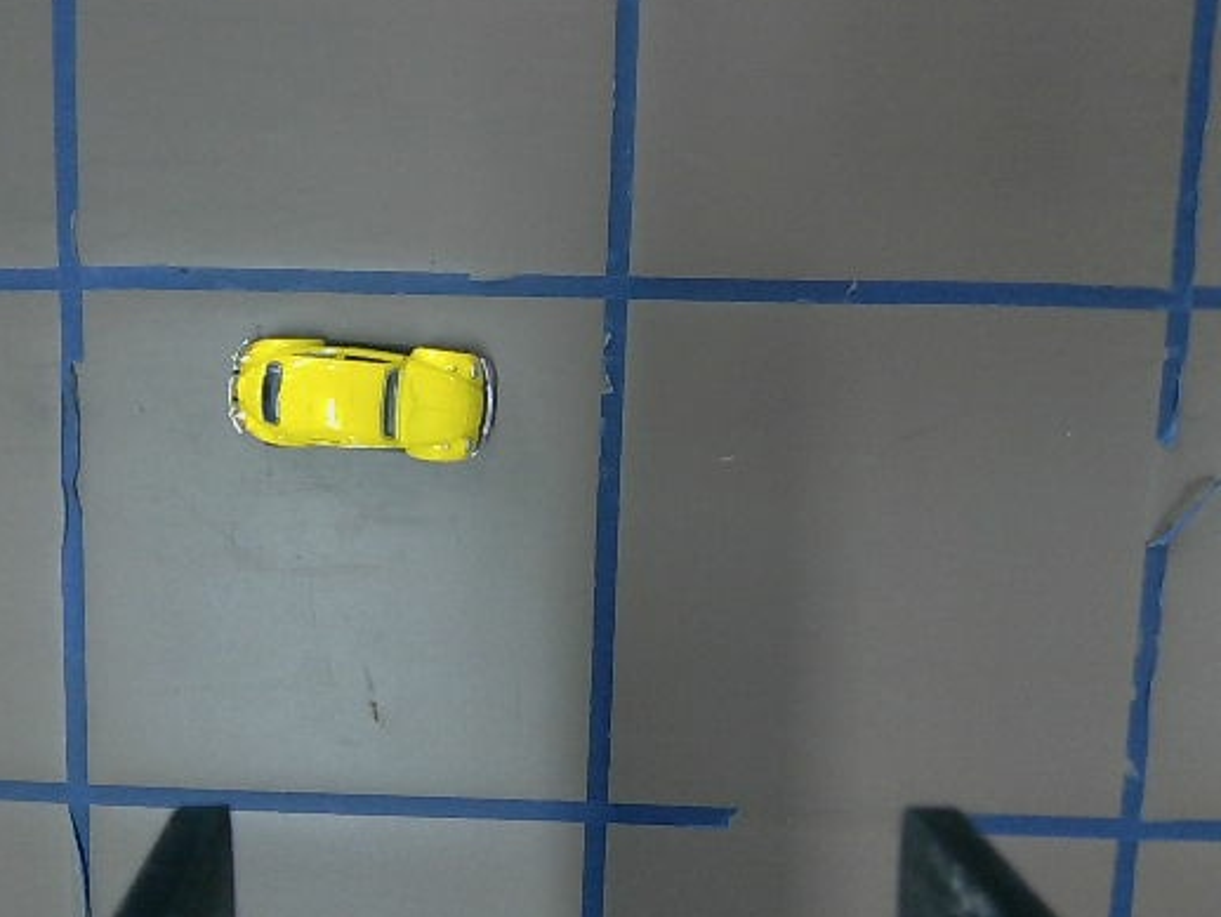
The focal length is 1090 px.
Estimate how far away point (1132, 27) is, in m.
0.456
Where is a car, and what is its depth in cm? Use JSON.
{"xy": [361, 394], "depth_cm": 44.7}
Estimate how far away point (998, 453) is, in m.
0.478
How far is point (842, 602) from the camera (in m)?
0.488
